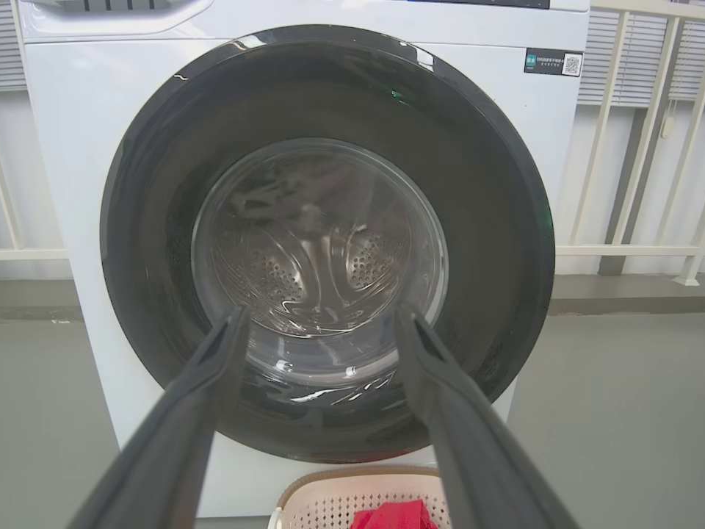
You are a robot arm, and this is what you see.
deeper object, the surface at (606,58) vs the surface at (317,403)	the surface at (606,58)
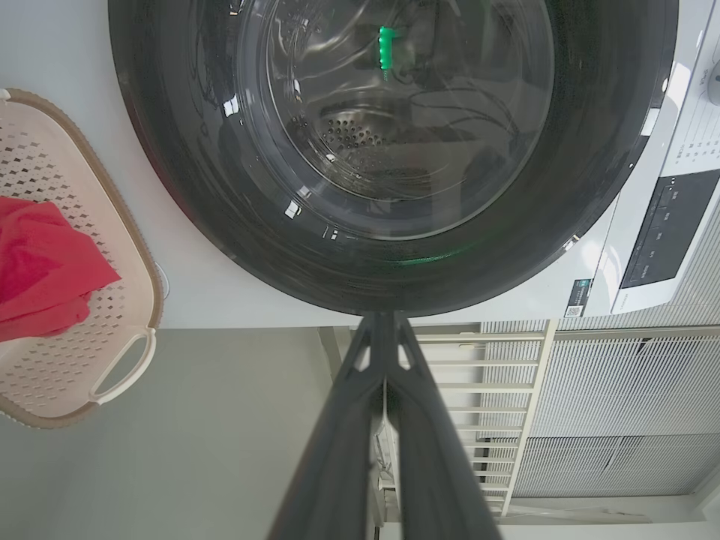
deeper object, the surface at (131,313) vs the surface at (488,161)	the surface at (131,313)
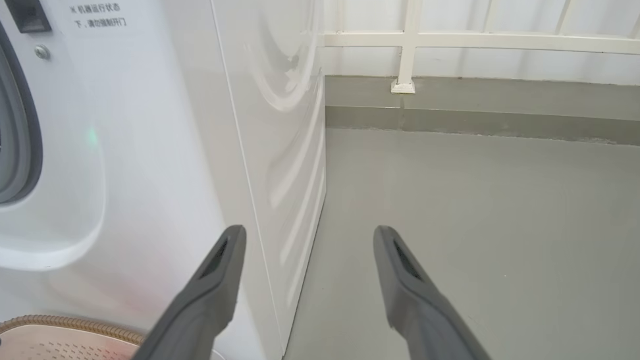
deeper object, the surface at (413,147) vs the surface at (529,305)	the surface at (413,147)
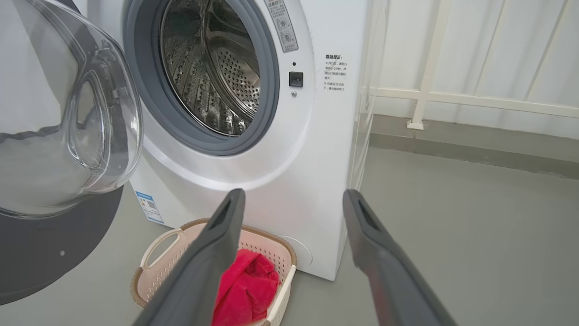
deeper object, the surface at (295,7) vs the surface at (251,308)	the surface at (251,308)
